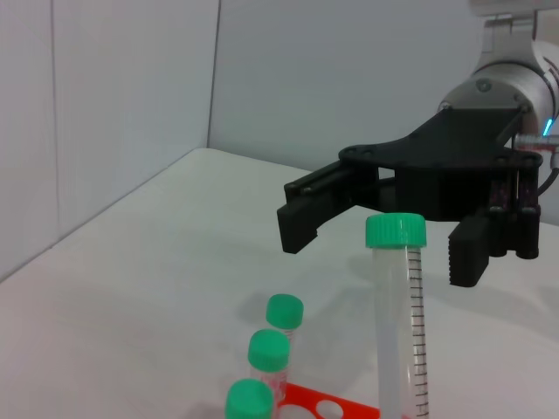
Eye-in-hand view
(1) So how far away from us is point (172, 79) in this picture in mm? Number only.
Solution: 670
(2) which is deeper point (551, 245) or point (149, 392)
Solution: point (551, 245)
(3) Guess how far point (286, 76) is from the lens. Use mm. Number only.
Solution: 775
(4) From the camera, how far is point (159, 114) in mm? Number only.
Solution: 662
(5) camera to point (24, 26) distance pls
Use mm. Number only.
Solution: 401
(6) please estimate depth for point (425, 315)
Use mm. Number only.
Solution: 520
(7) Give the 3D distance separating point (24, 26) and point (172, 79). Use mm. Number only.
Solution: 277
